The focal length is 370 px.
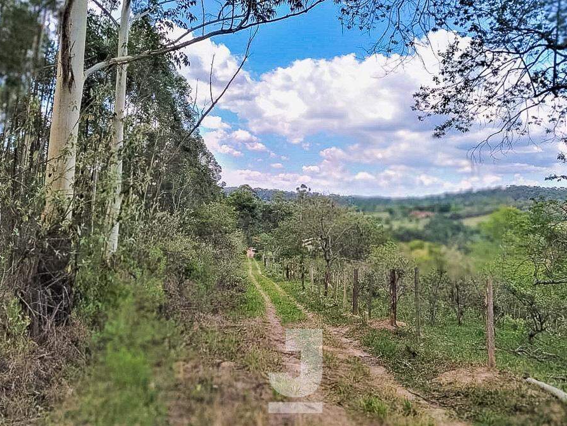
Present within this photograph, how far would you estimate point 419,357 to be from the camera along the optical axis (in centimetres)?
641

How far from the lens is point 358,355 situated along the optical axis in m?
6.58

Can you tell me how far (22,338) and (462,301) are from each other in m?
13.4

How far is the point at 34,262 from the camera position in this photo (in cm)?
441

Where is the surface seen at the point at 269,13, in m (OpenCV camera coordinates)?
(-0.23, -3.42, 6.37)

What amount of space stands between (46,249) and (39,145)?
11.2ft

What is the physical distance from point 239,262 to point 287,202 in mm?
18976

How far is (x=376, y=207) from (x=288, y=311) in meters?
8.11

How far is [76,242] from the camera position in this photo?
4.22m

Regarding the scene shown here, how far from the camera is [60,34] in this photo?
512 centimetres

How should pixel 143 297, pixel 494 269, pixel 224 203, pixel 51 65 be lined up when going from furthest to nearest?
pixel 224 203, pixel 494 269, pixel 51 65, pixel 143 297

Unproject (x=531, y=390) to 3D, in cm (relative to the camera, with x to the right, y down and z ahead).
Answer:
(304, 218, 444)

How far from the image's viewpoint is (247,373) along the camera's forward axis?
3.26 metres

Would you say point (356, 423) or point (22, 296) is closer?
point (356, 423)

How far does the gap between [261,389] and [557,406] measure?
2844 mm

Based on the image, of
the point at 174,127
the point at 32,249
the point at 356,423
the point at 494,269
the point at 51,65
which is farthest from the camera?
the point at 174,127

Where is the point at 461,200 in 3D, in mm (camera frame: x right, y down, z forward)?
(1656, -117, 3389)

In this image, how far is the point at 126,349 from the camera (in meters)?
2.00

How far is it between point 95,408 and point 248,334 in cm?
334

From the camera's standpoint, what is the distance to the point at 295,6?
6368 mm

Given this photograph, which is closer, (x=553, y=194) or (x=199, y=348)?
(x=199, y=348)

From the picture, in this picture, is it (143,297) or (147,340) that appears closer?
(147,340)

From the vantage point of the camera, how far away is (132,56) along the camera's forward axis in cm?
580
